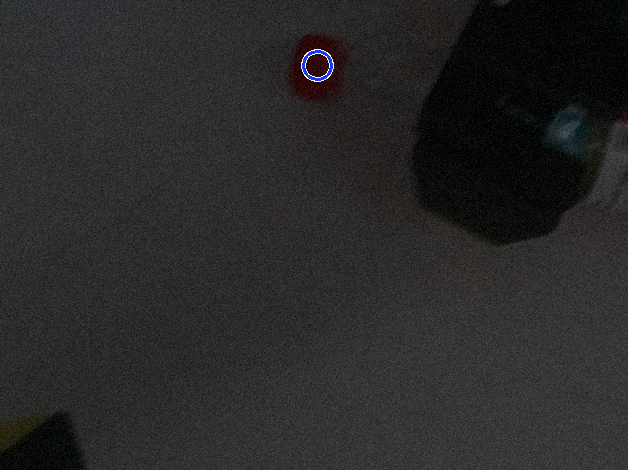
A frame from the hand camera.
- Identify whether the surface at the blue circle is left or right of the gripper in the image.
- left
